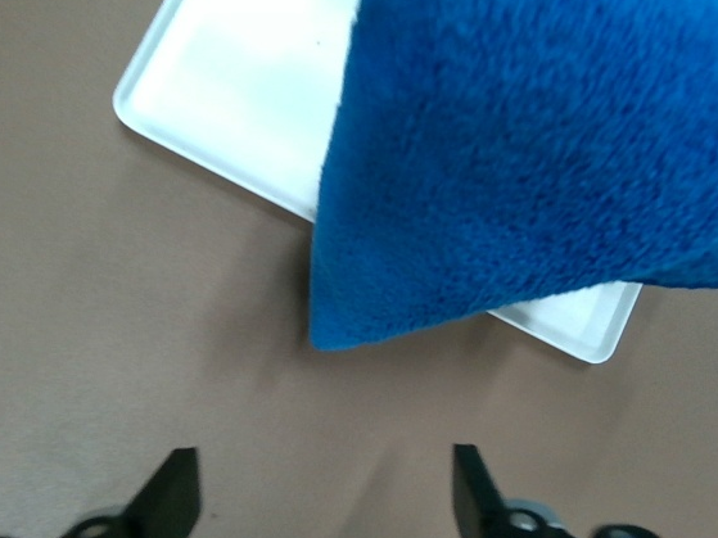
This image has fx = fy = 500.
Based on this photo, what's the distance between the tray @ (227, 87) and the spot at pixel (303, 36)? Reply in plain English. roughly 0.038 m
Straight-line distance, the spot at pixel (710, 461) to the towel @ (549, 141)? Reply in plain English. Roughly 0.253 m in a straight line.
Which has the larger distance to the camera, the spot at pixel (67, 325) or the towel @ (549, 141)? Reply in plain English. The spot at pixel (67, 325).
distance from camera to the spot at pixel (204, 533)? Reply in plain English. The spot at pixel (204, 533) sits about 0.200 m away.
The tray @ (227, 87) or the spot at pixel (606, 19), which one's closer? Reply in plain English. The spot at pixel (606, 19) is nearer.
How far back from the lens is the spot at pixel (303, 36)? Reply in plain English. Around 0.206 m.
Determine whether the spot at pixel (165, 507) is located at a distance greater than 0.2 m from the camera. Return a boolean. False
